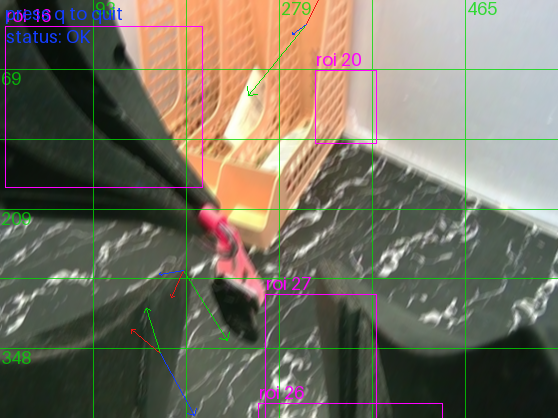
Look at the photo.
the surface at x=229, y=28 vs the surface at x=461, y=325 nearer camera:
The surface at x=461, y=325
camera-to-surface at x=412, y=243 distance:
52.1 centimetres
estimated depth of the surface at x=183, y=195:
15.4 centimetres
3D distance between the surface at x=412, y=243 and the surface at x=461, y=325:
12.4 centimetres
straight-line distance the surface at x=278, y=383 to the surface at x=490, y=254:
31.2 centimetres
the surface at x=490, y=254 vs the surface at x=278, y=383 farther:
The surface at x=490, y=254
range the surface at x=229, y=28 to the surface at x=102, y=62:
54.4 centimetres
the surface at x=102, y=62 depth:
11.0 centimetres
